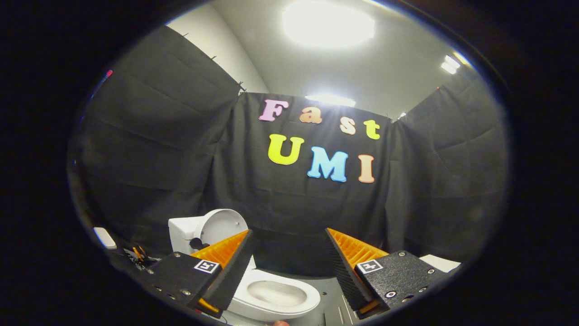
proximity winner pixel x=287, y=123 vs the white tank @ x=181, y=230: The white tank @ x=181, y=230
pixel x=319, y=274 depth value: 100 cm
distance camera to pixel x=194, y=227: 39 cm
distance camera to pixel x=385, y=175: 115 cm
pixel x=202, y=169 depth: 118 cm
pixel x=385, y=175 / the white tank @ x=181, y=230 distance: 145 cm
